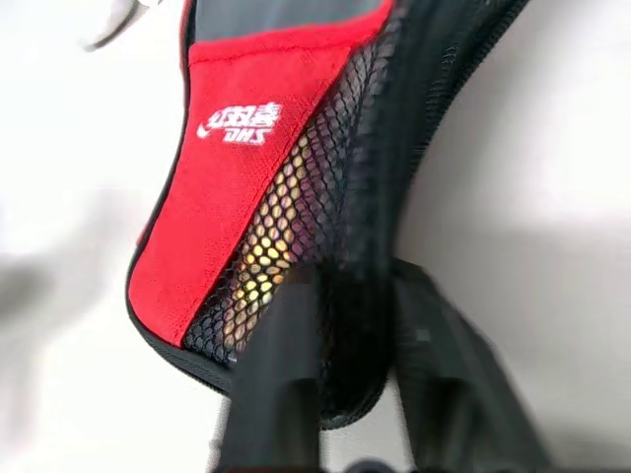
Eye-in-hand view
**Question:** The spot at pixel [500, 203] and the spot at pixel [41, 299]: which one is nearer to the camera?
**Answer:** The spot at pixel [500, 203] is nearer the lens.

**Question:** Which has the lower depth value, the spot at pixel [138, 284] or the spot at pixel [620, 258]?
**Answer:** The nearer one is the spot at pixel [620, 258].

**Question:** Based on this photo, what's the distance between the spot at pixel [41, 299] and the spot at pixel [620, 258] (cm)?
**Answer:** I get 26.3 cm.

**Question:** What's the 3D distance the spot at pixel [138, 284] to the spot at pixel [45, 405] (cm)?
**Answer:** I'd say 11.4 cm.

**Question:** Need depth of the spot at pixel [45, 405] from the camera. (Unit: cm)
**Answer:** 19.6 cm.

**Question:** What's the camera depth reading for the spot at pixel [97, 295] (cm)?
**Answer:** It's 19.6 cm away.

